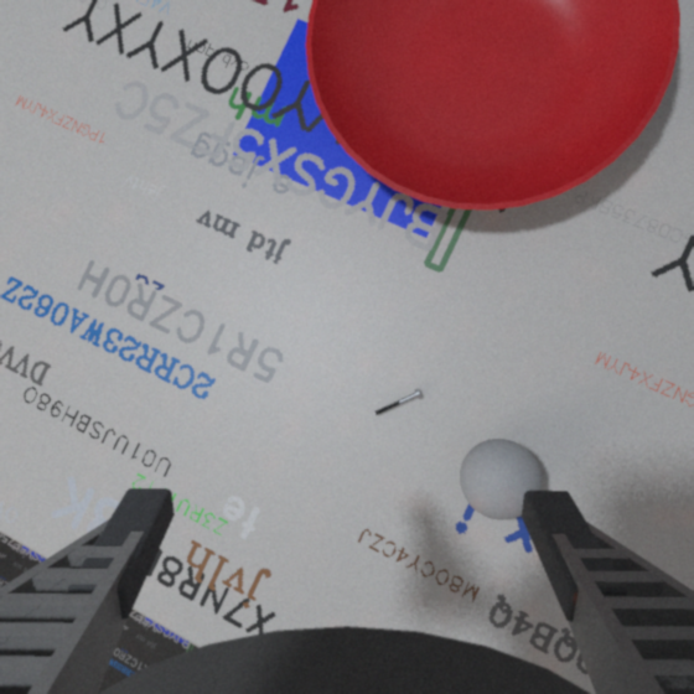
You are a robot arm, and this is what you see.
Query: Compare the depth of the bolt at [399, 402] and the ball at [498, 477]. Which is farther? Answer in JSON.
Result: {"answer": "bolt"}
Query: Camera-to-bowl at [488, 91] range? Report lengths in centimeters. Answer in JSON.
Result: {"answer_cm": 33}
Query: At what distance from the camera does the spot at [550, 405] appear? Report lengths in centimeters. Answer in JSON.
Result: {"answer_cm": 31}
